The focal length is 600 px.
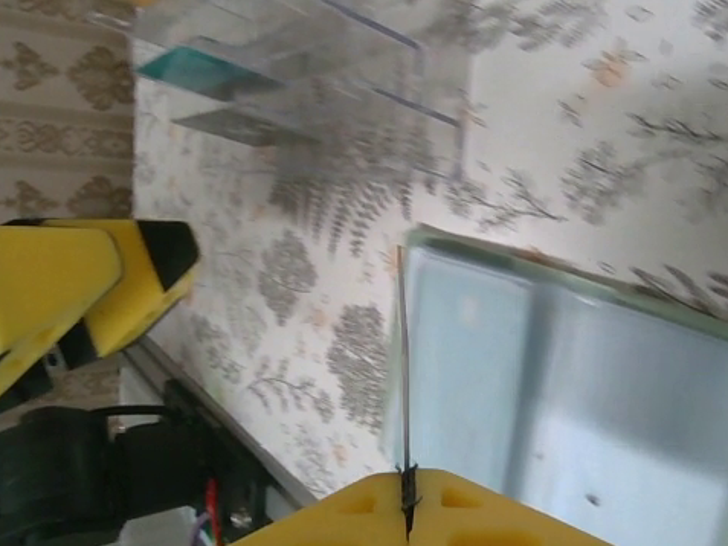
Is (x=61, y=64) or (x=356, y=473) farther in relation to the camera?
(x=61, y=64)

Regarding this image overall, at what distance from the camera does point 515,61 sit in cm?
20.6

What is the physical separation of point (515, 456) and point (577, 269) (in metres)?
0.069

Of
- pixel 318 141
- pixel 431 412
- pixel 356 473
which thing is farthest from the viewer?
pixel 318 141

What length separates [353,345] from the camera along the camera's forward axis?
299 mm

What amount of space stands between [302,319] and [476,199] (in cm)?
15.2

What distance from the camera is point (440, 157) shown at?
0.787ft

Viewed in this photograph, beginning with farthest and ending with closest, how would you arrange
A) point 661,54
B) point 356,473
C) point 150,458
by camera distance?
point 150,458 > point 356,473 > point 661,54

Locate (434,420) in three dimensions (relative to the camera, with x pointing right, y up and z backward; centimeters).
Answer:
(2.8, -5.8, -23.4)

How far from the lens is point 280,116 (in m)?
0.357

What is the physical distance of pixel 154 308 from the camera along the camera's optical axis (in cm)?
22.8

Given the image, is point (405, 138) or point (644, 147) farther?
point (405, 138)

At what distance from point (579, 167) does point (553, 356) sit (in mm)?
61

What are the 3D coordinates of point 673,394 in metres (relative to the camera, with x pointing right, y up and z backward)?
(0.085, -0.033, -0.158)

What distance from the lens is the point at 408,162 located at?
257 millimetres

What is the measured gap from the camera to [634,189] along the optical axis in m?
0.169

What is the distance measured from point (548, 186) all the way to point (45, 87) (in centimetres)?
62.2

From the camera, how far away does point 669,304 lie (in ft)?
0.527

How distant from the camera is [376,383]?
11.13 inches

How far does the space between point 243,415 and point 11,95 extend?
1.473 feet

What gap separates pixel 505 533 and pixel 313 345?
266 mm

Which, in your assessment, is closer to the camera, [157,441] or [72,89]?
[157,441]

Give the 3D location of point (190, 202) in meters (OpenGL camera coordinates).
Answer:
(-0.143, 0.058, -0.500)
